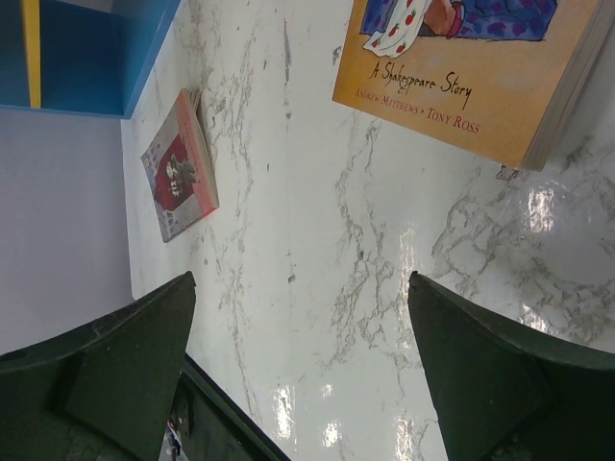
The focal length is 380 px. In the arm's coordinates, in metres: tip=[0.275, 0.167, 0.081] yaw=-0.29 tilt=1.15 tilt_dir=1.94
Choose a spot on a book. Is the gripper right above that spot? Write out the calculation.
Book: at (483, 76)
Where the gripper would land: (413, 267)
Gap right in the picture ≈ 0.048 m
Gap up in the picture ≈ 0.077 m
Picture right, in the arm's axes = (cos(yaw), sin(yaw)) = (cos(-0.29), sin(-0.29)) = (0.958, -0.286)
Picture up, in the arm's axes = (-sin(yaw), cos(yaw)) = (0.286, 0.958)
Move = gap right * picture right + gap up * picture up = 0.048 * (0.958, -0.286) + 0.077 * (0.286, 0.958) = (0.068, 0.060) m
Target = tip + move = (0.275, 0.167) + (0.068, 0.060) = (0.343, 0.227) m
Length of the move = sqrt(0.068^2 + 0.060^2) = 0.091 m
Lined up (within 0.02 m)? 0.091 >= 0.02, so no
